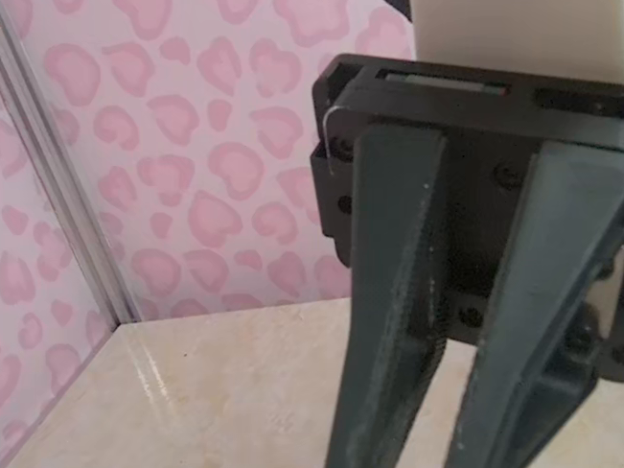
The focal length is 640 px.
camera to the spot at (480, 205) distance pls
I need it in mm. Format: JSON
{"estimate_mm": 152}
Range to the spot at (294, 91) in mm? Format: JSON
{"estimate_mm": 743}
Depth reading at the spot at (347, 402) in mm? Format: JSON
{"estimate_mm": 118}
